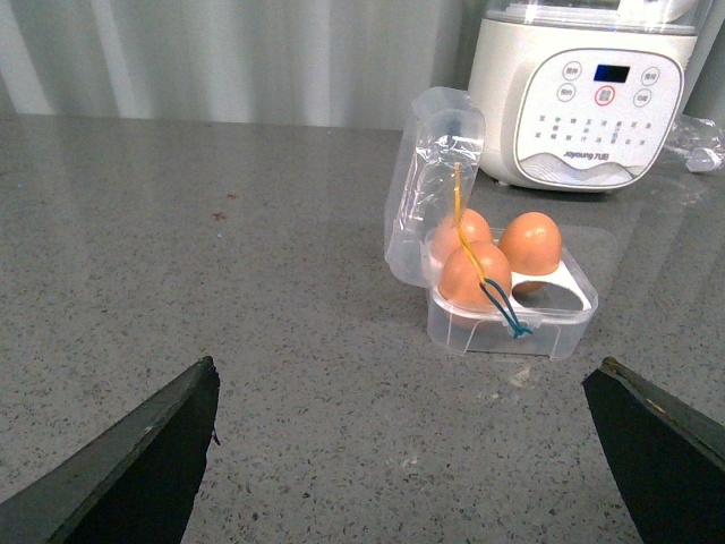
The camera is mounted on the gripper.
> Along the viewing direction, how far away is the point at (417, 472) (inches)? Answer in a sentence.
The z-distance from the camera to the point at (417, 472) is 7.9 inches.
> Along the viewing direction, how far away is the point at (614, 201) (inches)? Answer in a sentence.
The z-distance from the camera to the point at (614, 201) is 20.2 inches.
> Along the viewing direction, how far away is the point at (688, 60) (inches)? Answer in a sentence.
The z-distance from the camera to the point at (688, 60) is 16.8 inches.
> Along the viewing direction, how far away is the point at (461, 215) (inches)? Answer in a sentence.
The z-distance from the camera to the point at (461, 215) is 9.1 inches.
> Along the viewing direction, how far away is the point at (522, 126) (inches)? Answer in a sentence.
The z-distance from the camera to the point at (522, 126) is 17.5 inches.
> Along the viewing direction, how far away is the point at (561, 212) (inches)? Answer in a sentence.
The z-distance from the camera to the point at (561, 212) is 18.7 inches.
